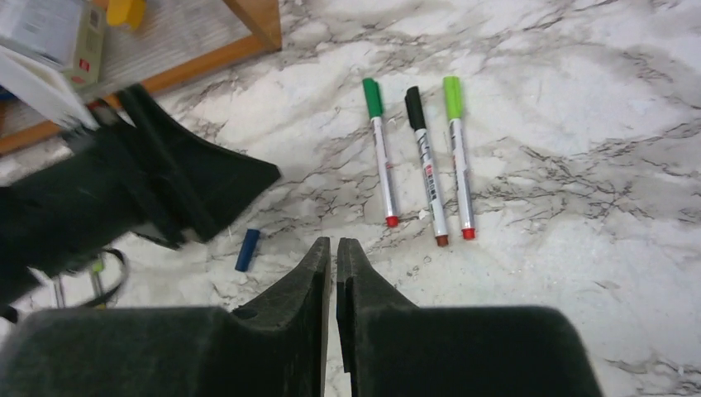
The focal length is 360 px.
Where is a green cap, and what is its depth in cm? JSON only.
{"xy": [371, 87], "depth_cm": 33.1}
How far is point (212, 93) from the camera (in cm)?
41.2
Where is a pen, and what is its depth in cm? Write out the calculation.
Position in the image: (412, 99)
Edge pixels: (410, 88), (443, 246)
Size in pixels = sqrt((443 - 410)**2 + (246 - 88)**2) = 161 px
Actual size ~ 14.1 cm
Distance from the camera = focal length * actual size / size in pixels = 360 * 14.1 / 161 = 31.5 cm
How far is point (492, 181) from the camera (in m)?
0.286
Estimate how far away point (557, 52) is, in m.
0.292
